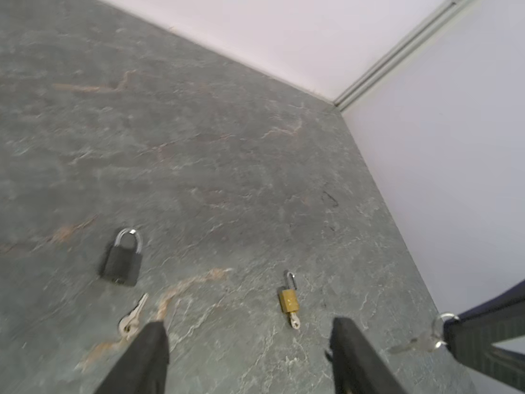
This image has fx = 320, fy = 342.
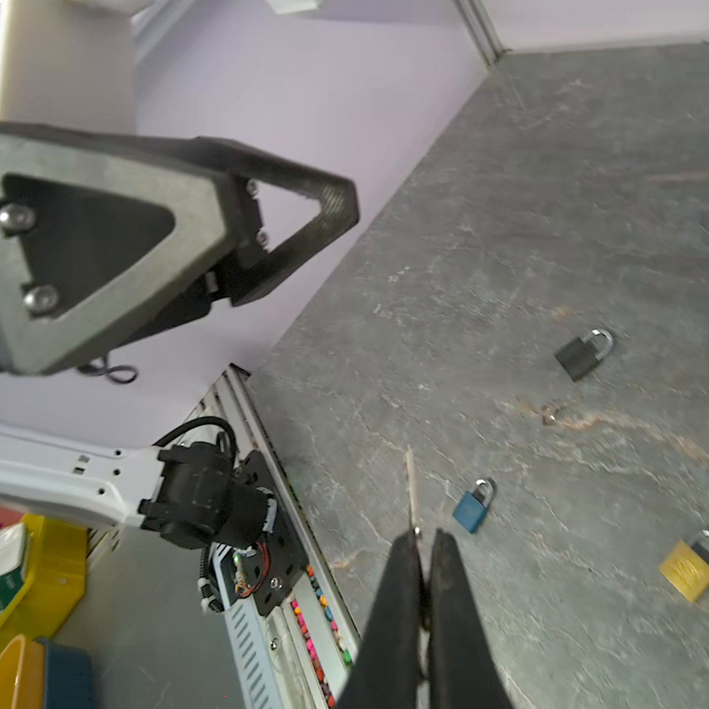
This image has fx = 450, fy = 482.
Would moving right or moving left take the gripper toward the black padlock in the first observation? left
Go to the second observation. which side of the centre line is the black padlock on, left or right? right
